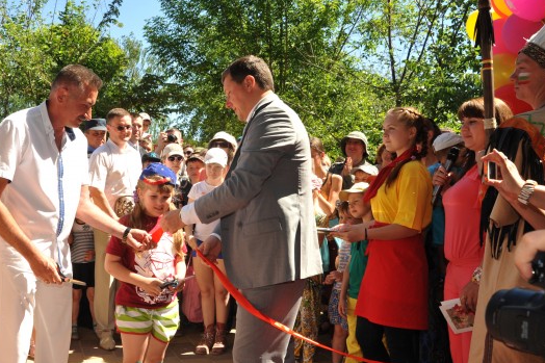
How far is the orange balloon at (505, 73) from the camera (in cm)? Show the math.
Opposite edges: (499, 53), (499, 87)
True size ≈ 29.0 cm
Size in the image = 87 - 53 = 34 px
Focal length ≈ 600 px
Depth = focal length × true size / size in the image = 600 × 29.0 / 34 = 511.8 cm
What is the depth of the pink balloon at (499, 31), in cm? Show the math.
Opposite edges: (499, 18), (496, 46)
True size ≈ 25.3 cm
Size in the image = √((499 - 496)² + (46 - 18)²) = 28 px
Depth = focal length × true size / size in the image = 600 × 25.3 / 28 = 542.1 cm
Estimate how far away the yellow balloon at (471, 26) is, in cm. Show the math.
Opposite edges: (476, 9), (472, 41)
True size ≈ 30.7 cm
Size in the image = √((476 - 472)² + (41 - 9)²) = 32 px
Depth = focal length × true size / size in the image = 600 × 30.7 / 32 = 575.6 cm
